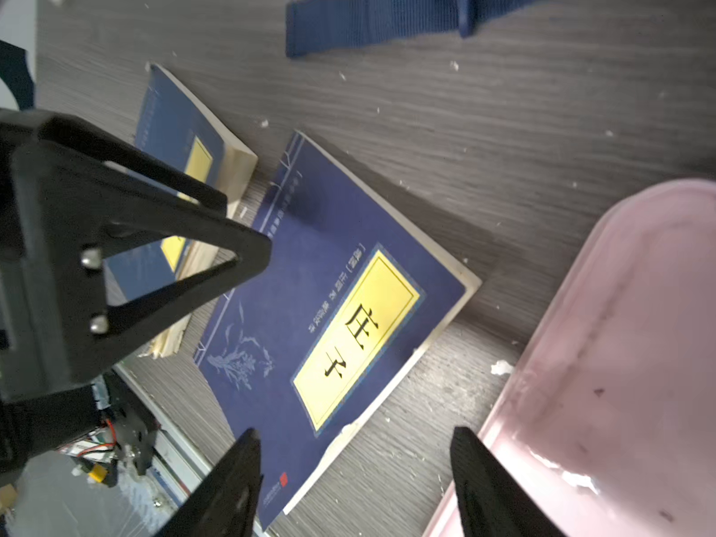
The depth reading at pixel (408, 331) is 133 mm.
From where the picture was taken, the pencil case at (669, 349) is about 85 mm away.
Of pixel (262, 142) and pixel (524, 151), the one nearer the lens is pixel (524, 151).
